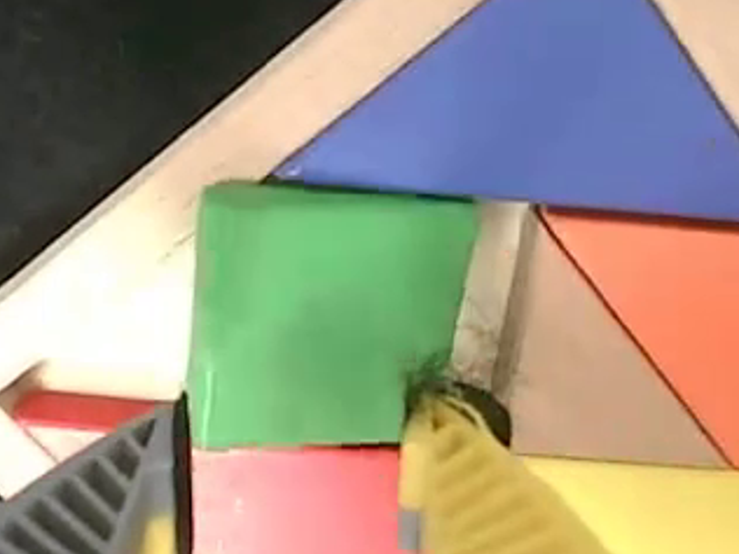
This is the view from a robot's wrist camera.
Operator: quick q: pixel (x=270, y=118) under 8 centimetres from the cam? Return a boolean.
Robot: false
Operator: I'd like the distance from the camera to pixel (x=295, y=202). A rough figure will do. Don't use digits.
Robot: thirteen centimetres
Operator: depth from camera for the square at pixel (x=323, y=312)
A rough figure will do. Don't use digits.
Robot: thirteen centimetres
